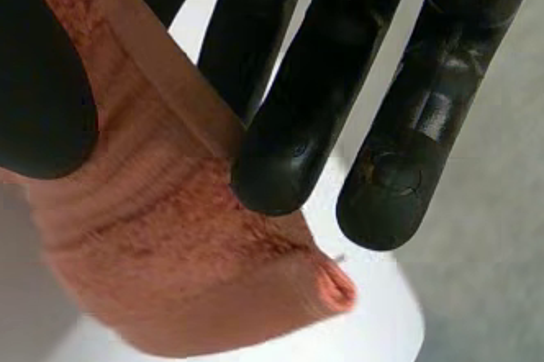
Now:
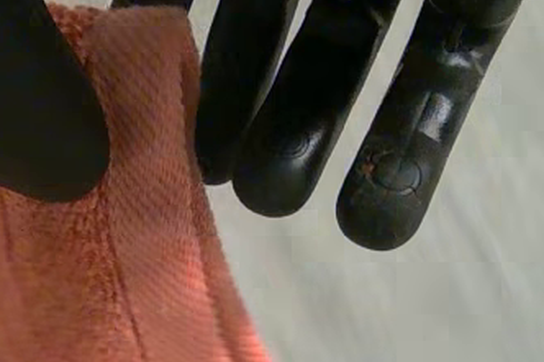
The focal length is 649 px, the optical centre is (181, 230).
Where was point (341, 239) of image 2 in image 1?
hidden
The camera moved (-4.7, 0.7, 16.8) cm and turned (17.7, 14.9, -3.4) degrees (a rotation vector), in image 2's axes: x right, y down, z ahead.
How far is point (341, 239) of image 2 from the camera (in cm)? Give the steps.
In image 1: hidden, so can't triangulate
Depth by eye ≈ 57.7 cm
